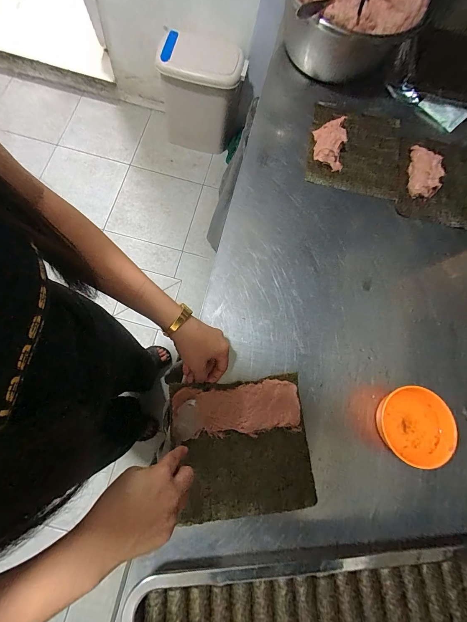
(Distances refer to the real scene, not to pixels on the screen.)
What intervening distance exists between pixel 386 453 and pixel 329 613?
20.8cm

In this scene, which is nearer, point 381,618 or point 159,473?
point 159,473

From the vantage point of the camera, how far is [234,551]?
0.40 meters

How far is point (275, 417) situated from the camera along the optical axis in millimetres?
438

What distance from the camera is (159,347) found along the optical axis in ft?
4.00

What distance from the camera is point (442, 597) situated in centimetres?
39.9

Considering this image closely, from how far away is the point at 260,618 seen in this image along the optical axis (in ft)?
1.20

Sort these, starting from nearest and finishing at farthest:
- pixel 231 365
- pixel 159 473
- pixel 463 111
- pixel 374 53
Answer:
pixel 159 473 → pixel 231 365 → pixel 374 53 → pixel 463 111

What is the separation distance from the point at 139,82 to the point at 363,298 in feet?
5.21

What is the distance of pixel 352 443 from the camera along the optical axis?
1.502 ft

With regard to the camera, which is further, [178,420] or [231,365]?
[231,365]

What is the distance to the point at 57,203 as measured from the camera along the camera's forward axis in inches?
11.46

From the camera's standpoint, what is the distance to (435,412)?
1.490 ft

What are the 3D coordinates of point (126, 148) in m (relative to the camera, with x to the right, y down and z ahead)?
(-0.559, -0.850, 1.405)

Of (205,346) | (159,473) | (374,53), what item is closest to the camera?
(159,473)

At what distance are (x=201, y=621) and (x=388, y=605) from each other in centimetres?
23.4

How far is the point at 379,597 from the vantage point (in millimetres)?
395

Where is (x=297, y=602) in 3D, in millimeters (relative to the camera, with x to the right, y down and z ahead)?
(75, 355, 375)

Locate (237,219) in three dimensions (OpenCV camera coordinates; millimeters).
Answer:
(5, -166, 508)

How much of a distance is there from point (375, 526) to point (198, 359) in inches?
13.67

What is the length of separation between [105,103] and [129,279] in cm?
166.4

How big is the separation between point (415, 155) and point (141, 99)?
143.9cm

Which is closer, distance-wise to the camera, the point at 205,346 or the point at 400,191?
the point at 205,346
